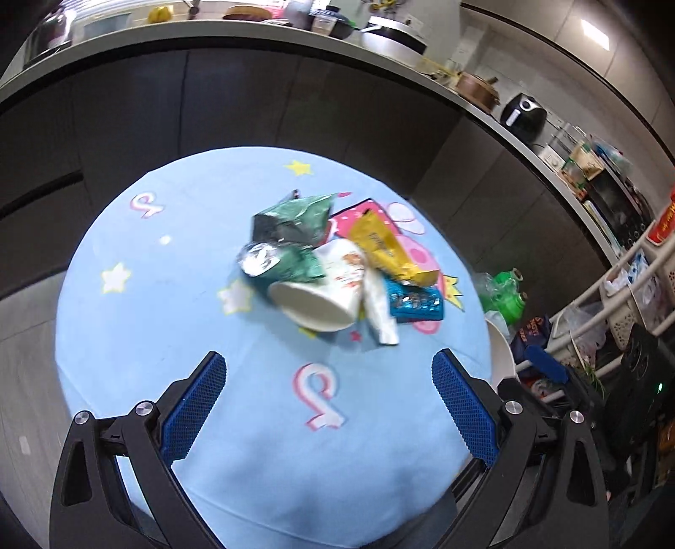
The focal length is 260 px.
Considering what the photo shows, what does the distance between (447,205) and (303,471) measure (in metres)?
1.550

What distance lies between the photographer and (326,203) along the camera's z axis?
22.3cm

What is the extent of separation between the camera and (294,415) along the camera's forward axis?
7.58 inches

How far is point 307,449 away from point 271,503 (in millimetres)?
56

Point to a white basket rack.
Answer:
(625, 296)

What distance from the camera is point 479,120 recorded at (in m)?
1.031

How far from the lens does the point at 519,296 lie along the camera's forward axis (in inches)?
33.49

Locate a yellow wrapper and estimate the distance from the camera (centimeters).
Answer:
(380,245), 28.1 centimeters

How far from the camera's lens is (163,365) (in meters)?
0.175

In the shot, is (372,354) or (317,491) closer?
(317,491)

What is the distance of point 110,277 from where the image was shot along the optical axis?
0.192 meters

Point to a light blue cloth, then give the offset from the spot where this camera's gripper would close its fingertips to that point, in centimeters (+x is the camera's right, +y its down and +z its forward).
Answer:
(169,330), offset (-14.2, 0.6, 6.3)

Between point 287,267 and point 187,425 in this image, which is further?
point 287,267

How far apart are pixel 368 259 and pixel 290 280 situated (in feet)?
0.360

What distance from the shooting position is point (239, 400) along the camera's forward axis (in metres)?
0.184

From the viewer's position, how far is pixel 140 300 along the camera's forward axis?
195mm

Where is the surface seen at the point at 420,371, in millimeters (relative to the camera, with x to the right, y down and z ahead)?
(95, 94, 255)

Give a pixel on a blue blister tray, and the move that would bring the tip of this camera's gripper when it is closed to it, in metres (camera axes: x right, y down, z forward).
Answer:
(416, 302), offset (0.099, -0.013, 0.160)

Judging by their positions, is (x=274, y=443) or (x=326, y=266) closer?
(x=274, y=443)

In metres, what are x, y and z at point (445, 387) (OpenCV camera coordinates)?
(0.048, 0.043, 0.095)

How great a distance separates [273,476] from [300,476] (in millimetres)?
21
